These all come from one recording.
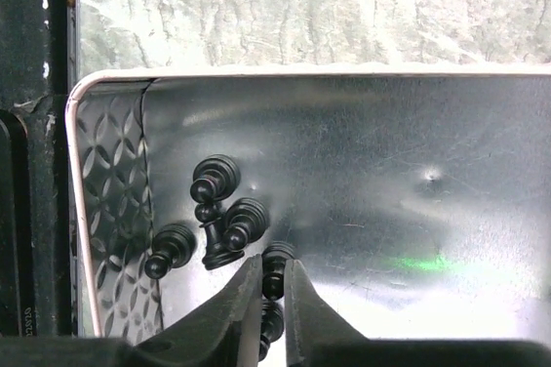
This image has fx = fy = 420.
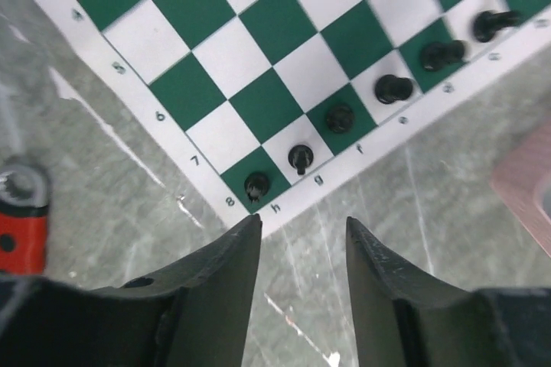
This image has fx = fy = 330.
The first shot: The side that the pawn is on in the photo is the left.
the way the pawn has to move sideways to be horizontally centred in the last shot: left.
